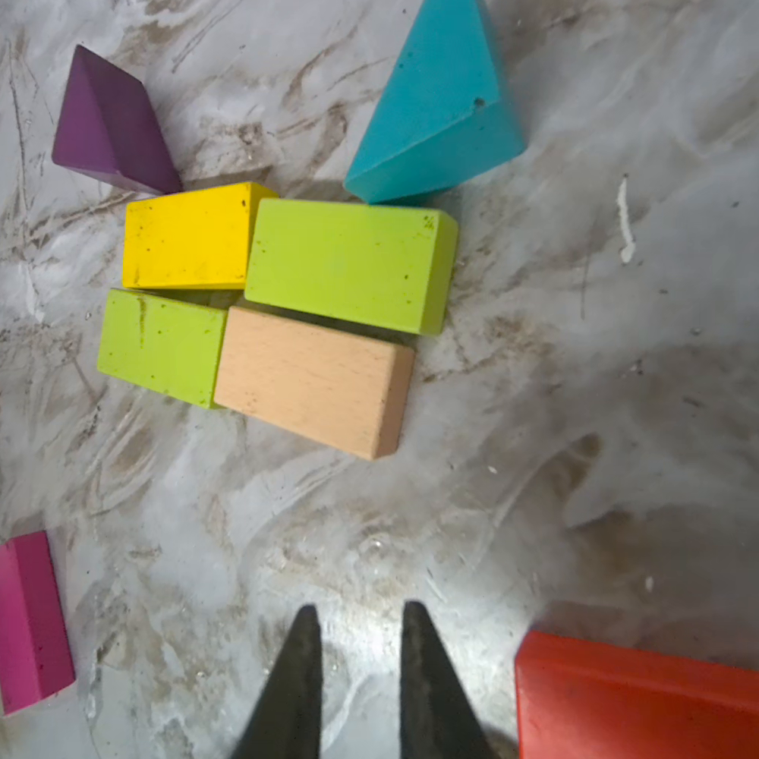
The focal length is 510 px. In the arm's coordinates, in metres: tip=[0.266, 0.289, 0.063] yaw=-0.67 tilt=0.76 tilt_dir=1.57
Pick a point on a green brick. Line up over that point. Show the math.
Green brick: at (344, 260)
Going straight down, the gripper lands at: (454, 566)
Offset right in the image ≈ -0.023 m
Offset up in the image ≈ 0.076 m
Image right, in the arm's axes = (cos(yaw), sin(yaw)) = (cos(-0.67), sin(-0.67)) = (0.784, -0.621)
Image up, in the arm's axes = (-sin(yaw), cos(yaw)) = (0.621, 0.784)
Move = offset right × image right + offset up × image up = -0.023 × (0.784, -0.621) + 0.076 × (0.621, 0.784) = (0.029, 0.074) m
Goal = tip + move = (0.266, 0.289) + (0.029, 0.074) = (0.295, 0.363) m
Distance to move = √(0.029² + 0.074²) = 0.079 m
Lined up to begin with (within 0.02 m)? 0.079 ≥ 0.02, so no
